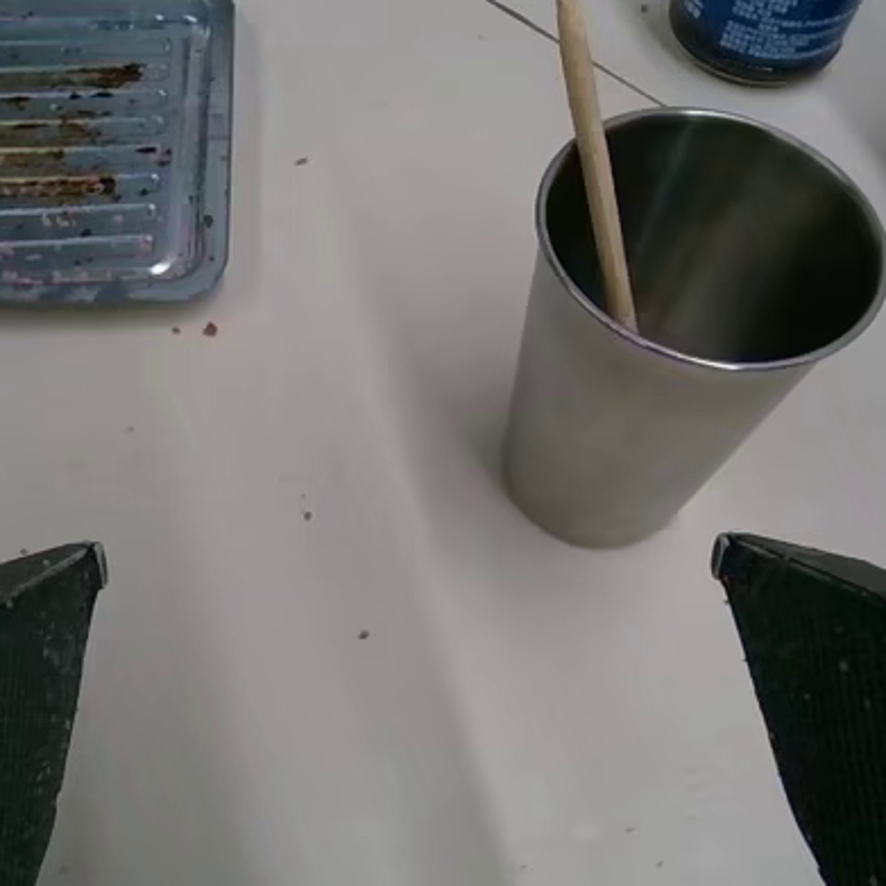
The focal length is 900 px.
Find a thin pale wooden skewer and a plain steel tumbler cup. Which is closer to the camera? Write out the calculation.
Thin pale wooden skewer: at (576, 57), depth ≈ 16.2 cm
Plain steel tumbler cup: at (757, 245), depth ≈ 19.0 cm
Compare the depths: 16.2 < 19.0
Closer to the camera: thin pale wooden skewer
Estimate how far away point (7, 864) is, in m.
0.074
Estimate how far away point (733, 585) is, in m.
0.100
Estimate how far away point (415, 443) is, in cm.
23.8
